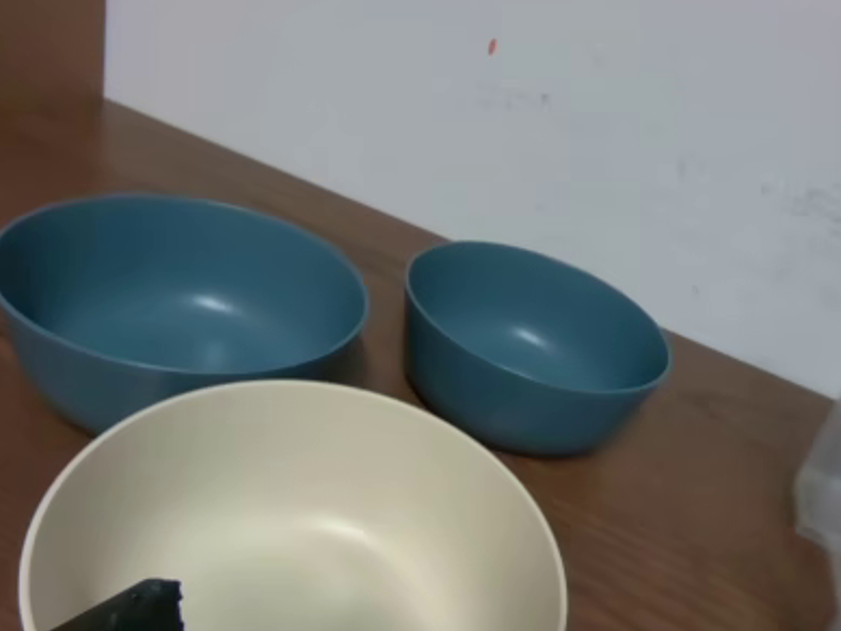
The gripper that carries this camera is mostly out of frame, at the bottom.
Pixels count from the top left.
[request] How distant is the dark blue bowl located at x=167, y=297 from the gripper fingertips in centimetres? Round it.
[reply] 37 centimetres
